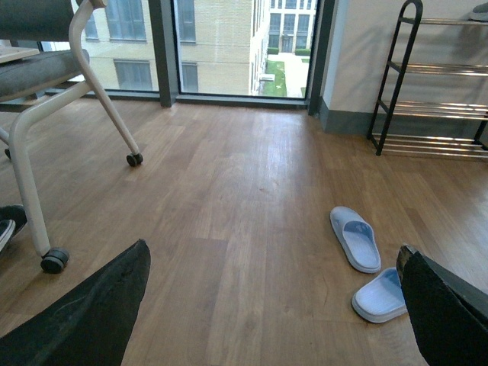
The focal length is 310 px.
Of the two objects the black caster wheel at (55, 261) and the pale blue slide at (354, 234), which is shorter lengthwise in real life? Answer in JSON.
Answer: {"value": "black caster wheel"}
In this photo, with respect to the black caster wheel, does the pale blue slide appear left or right? Answer in JSON.
Answer: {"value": "right"}
